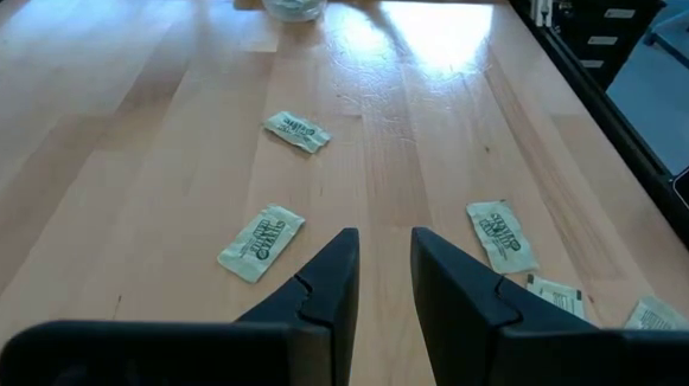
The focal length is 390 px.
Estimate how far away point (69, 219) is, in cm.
28.0
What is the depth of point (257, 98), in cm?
40.5
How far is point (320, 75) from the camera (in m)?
0.439
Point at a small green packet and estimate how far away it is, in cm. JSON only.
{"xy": [247, 257], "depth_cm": 26.6}
